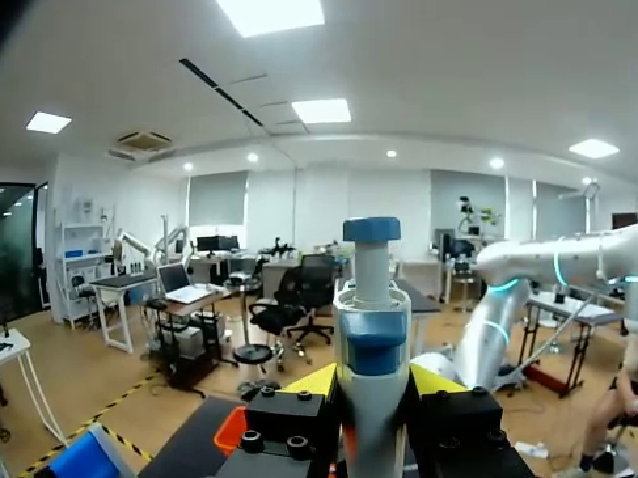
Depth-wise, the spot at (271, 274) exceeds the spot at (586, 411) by 3.01 m.
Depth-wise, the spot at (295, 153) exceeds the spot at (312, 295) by 1.39 m.
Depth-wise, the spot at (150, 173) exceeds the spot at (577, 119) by 3.01 m.
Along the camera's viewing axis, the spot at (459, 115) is 2.68 m out.
